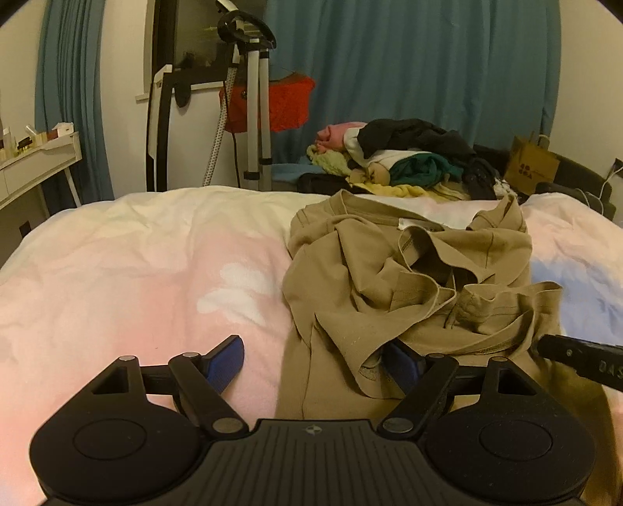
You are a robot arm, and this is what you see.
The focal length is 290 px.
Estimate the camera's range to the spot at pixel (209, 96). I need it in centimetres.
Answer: roughly 114.3cm
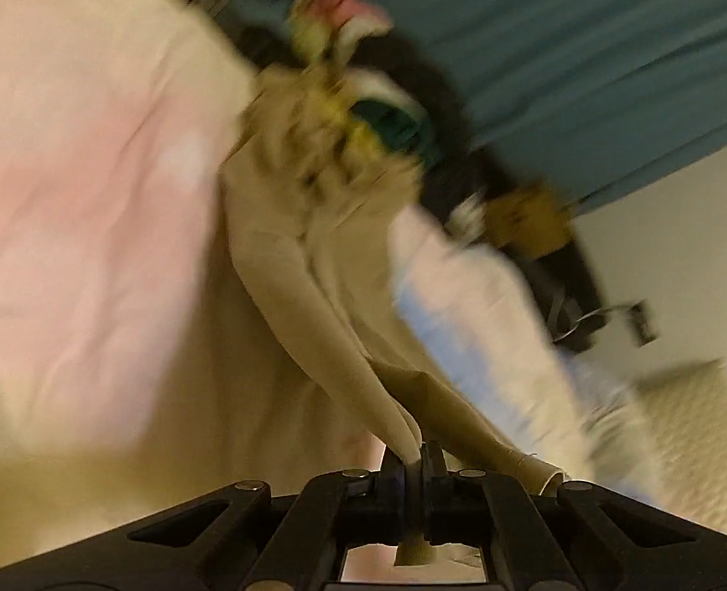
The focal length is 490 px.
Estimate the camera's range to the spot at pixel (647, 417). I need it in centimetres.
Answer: roughly 138.4cm
